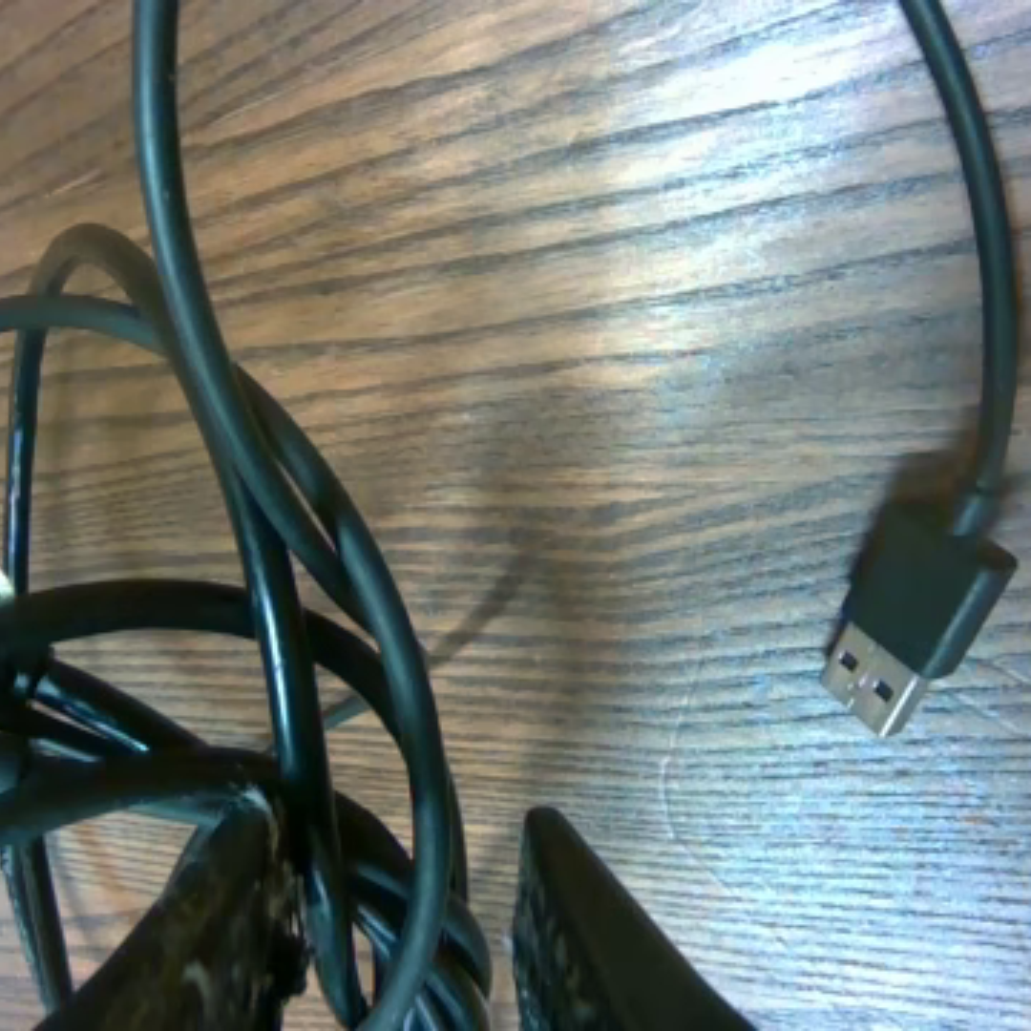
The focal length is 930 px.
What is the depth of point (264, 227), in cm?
15.5
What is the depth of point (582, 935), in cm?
6.8
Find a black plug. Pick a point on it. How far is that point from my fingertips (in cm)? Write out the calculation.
Where the fingertips would meet: pixel (416, 853), depth ≈ 9.5 cm
Black plug: pixel (932, 574), depth ≈ 11.6 cm
Forward = object depth − fingertip depth = 11.6 − 9.5 = 2.1 cm
Right of the fingertips ≈ 6.5 cm
Down from the fingertips ≈ -2.7 cm
Distance = √(forward² + right² + down²) = √(2.1² + 6.5² + (-2.7)²) = 7.3 cm
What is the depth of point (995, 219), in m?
0.107
